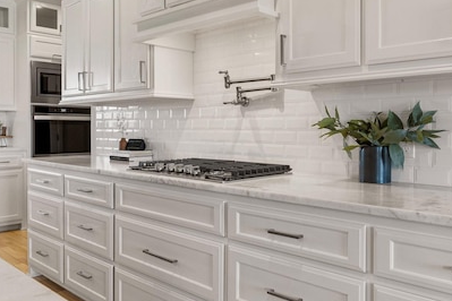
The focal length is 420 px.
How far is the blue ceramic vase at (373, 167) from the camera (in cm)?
191.3
